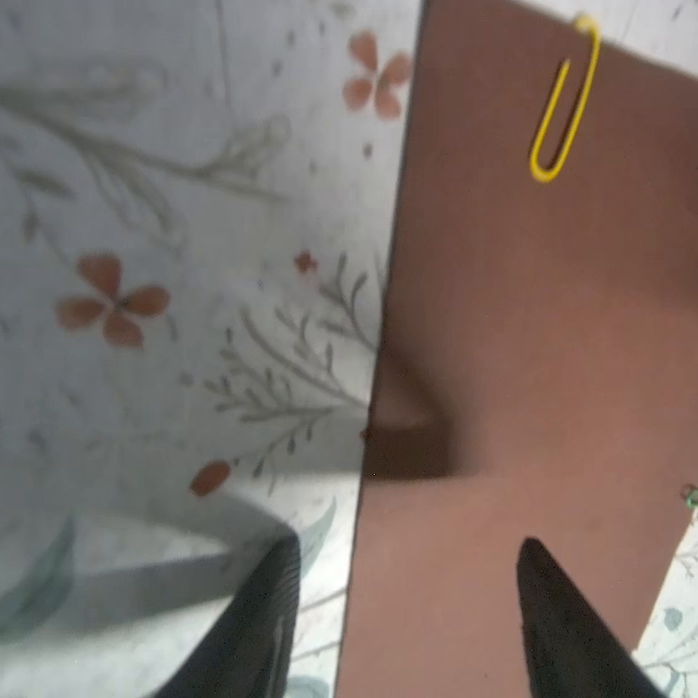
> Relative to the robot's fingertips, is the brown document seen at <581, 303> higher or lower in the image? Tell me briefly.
In the image, the brown document seen at <581, 303> appears higher than the robot's fingertips.
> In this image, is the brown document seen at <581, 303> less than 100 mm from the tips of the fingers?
Yes.
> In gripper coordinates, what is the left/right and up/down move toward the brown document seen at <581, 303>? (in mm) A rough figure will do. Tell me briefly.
Move the gripper 46 mm right and 43 mm up.
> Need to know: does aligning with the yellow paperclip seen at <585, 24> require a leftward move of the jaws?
No.
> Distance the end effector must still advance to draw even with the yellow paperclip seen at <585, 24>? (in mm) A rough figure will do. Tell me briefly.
The yellow paperclip seen at <585, 24>: 38 mm.
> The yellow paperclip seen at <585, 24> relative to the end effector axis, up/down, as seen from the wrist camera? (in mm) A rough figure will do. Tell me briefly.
Go 100 mm up.
